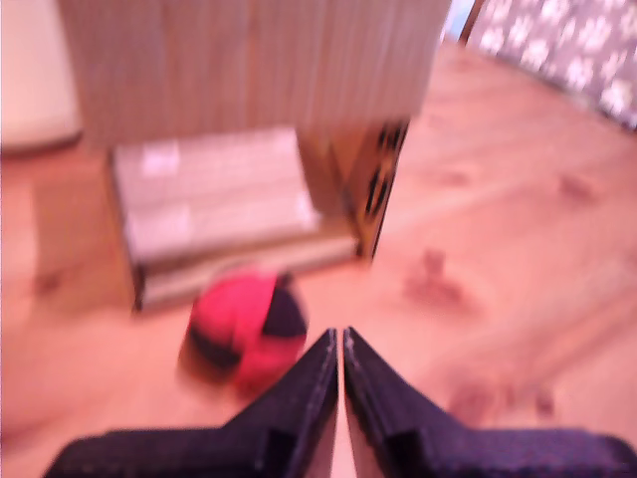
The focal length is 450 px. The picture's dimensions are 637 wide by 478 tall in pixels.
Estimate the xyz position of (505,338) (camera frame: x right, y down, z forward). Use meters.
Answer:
(0.109, 0.056, 0.267)

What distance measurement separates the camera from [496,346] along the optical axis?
26.2 cm

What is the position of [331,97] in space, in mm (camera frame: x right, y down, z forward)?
(5, -68, 211)

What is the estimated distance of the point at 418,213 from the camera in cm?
34.5

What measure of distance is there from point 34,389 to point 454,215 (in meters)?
0.289

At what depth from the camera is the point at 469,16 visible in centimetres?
65.5

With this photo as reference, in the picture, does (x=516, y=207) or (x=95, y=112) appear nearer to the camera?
(x=95, y=112)

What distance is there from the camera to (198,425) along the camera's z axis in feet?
0.689

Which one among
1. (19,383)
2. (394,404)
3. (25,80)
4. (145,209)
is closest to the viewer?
(394,404)

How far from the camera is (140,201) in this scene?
262 mm

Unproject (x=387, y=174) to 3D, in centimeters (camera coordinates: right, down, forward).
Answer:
(3.9, -4.0, 26.4)

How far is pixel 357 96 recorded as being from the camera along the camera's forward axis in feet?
0.709

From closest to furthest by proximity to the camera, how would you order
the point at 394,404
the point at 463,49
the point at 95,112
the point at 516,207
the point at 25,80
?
the point at 394,404 < the point at 95,112 < the point at 25,80 < the point at 516,207 < the point at 463,49

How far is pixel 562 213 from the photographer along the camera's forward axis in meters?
0.367

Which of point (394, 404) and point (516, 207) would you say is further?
point (516, 207)

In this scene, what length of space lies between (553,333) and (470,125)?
0.258 meters

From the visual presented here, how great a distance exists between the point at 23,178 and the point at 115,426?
0.695ft

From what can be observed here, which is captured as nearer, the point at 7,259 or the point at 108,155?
the point at 108,155

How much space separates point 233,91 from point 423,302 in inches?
6.66

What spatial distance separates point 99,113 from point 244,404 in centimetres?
14.5

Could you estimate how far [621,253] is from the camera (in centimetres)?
33.7

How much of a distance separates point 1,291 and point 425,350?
239 millimetres

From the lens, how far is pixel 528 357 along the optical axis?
25.9cm
